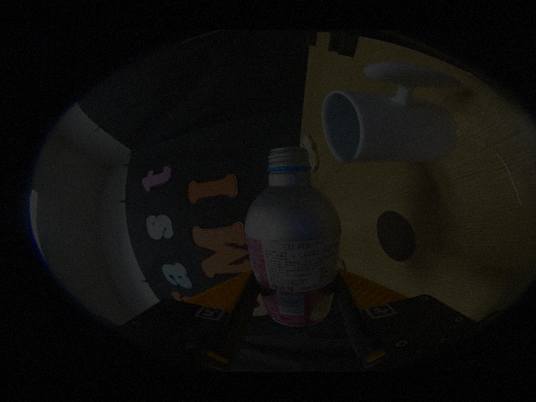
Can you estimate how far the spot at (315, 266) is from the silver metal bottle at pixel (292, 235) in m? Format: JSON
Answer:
{"result_m": 0.028}
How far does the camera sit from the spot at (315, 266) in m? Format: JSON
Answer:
{"result_m": 0.101}
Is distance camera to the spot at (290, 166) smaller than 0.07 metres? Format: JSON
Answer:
{"result": false}
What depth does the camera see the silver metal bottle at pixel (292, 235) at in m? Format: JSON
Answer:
{"result_m": 0.097}
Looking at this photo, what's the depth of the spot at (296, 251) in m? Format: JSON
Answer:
{"result_m": 0.098}
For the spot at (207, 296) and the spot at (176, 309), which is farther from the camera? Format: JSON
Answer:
{"result": "spot at (207, 296)"}
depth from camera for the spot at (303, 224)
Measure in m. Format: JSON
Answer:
{"result_m": 0.098}
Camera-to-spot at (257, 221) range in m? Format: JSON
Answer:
{"result_m": 0.107}
